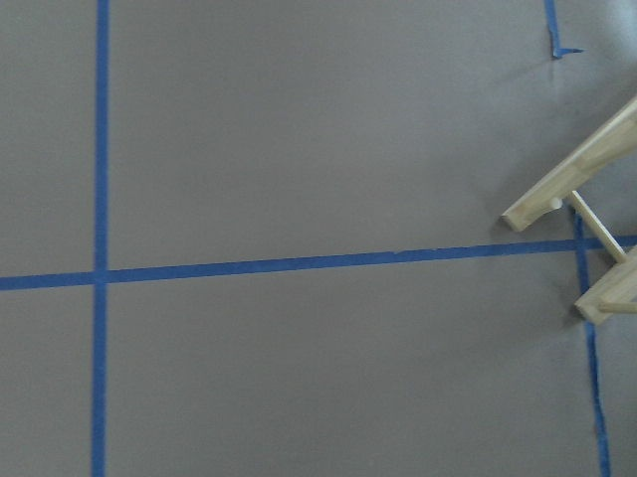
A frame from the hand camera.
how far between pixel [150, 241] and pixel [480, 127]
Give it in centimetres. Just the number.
29.8
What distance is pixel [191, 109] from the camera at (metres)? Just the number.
0.385
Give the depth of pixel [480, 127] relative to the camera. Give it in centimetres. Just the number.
41.2
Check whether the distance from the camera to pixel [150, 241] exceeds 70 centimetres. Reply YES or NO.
NO
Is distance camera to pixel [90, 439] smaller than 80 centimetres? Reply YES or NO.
YES
